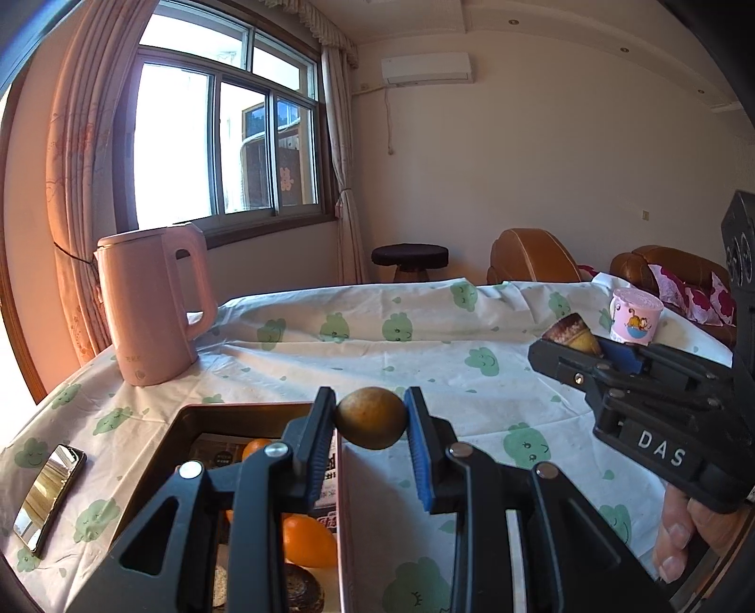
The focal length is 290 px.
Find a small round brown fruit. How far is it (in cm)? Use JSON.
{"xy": [372, 416], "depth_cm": 10.0}
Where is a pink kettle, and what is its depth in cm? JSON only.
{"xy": [151, 302], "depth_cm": 30.6}
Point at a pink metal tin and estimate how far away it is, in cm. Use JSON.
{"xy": [236, 413], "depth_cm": 22.4}
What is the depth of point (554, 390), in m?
0.271
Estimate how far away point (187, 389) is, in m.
0.310
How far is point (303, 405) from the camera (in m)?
0.225
